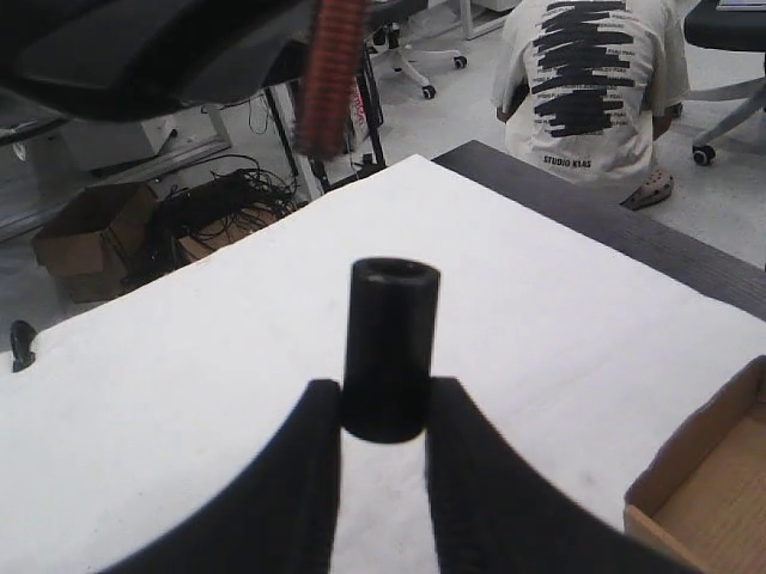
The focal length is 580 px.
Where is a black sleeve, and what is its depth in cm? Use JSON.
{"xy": [391, 348], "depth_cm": 11.3}
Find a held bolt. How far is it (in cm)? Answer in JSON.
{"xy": [330, 72], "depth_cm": 11.1}
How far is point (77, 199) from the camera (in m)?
2.119
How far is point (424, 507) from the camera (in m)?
0.383
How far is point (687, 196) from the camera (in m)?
1.809
